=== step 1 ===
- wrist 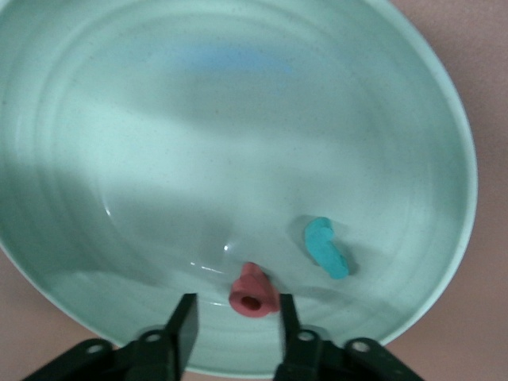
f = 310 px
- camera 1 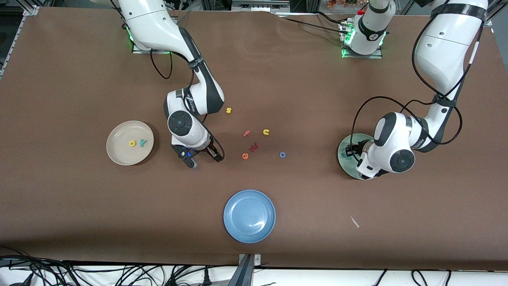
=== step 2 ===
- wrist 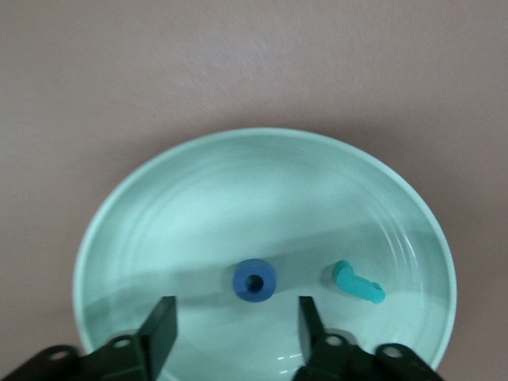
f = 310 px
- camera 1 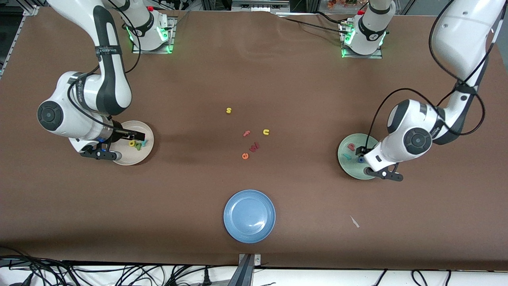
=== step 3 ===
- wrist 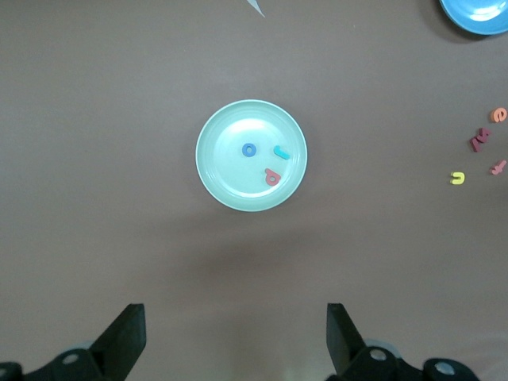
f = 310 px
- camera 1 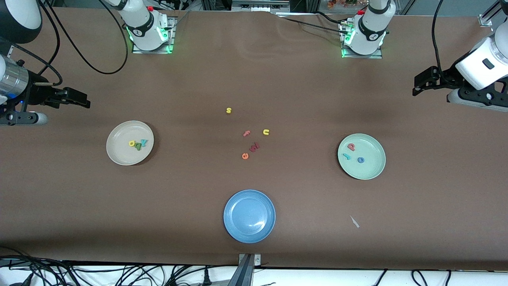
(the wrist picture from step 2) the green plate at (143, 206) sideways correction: left by 1.9 inches
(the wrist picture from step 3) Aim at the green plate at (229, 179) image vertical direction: up
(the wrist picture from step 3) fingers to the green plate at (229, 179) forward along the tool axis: 16.3 inches
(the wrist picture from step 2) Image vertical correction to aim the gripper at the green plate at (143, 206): up
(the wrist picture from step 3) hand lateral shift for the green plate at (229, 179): left by 1.6 inches
